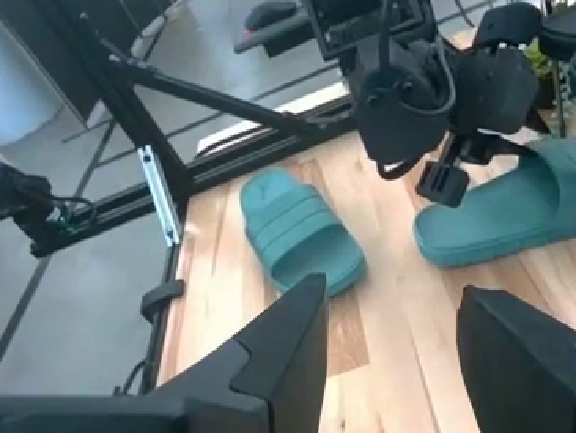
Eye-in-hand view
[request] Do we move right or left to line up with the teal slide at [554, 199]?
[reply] Right.
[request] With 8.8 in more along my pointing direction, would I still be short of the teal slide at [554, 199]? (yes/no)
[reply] Yes.
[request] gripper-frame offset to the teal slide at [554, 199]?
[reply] Right by 7.3 in, then down by 4.2 in, then forward by 13.9 in.
